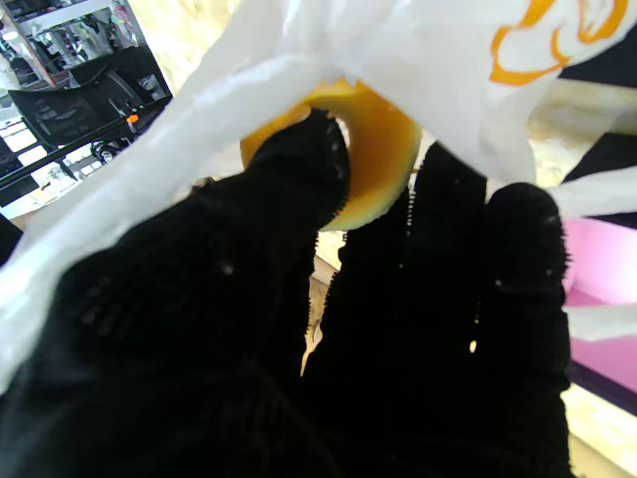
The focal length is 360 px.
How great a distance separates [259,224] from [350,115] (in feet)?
0.171

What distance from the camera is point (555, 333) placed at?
0.094m

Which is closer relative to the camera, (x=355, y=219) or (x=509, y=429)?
(x=509, y=429)

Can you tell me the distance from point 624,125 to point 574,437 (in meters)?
0.344

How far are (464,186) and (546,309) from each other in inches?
1.52

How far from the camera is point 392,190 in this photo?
0.373 ft

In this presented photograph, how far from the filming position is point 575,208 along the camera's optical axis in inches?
6.30

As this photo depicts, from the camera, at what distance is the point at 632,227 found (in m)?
0.146

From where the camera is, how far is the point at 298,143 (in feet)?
0.268

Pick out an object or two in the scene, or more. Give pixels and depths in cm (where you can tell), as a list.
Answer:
- bag [417,73]
- yellow donut [381,157]: 10.8 cm

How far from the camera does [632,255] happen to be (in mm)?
225

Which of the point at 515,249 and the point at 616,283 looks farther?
the point at 616,283

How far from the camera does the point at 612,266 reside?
238 millimetres

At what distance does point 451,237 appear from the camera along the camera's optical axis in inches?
3.96

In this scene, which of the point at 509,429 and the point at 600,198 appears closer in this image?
the point at 509,429

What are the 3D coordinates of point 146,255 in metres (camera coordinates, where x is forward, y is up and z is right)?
(0.058, -0.003, -0.027)

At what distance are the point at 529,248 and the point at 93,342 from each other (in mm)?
92

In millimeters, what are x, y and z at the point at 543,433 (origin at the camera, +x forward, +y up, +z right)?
(88, -48, 56)
